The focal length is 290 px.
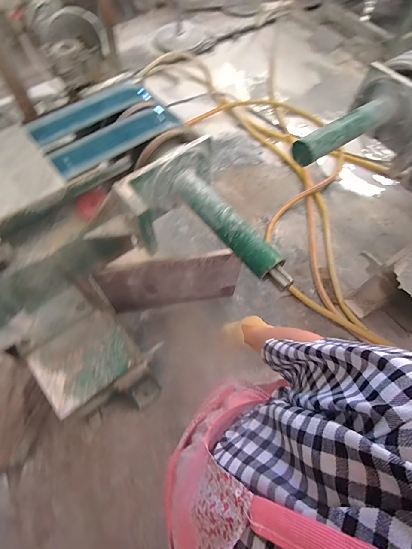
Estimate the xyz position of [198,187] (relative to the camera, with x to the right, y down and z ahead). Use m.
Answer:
(-0.024, -0.259, 0.877)

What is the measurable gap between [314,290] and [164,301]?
73.7 cm

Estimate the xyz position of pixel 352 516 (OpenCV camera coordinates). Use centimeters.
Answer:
(7.7, 12.8, 16.0)

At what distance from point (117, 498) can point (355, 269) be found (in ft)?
4.790

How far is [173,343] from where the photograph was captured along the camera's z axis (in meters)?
1.413

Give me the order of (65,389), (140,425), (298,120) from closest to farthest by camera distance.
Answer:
(65,389), (140,425), (298,120)

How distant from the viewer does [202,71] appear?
221.6cm

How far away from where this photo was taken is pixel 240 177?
1812mm

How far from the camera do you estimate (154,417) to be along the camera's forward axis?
119.3cm

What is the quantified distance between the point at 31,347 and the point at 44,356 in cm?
5.7

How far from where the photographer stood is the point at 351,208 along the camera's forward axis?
5.603ft

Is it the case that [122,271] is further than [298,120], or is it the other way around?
[298,120]

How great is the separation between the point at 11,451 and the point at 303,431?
118.5 cm

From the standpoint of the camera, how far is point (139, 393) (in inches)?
48.06

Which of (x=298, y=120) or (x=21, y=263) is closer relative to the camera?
(x=21, y=263)

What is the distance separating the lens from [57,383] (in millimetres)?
894

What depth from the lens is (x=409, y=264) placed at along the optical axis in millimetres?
1136

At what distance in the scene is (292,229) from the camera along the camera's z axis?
1.699m

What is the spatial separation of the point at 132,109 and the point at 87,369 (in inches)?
33.43

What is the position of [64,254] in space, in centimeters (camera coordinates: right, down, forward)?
(-42.3, -6.0, 86.3)

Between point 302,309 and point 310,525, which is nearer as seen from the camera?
point 310,525

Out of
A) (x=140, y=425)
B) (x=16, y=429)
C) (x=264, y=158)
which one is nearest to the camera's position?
(x=16, y=429)

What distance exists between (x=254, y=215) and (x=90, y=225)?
1.180 m
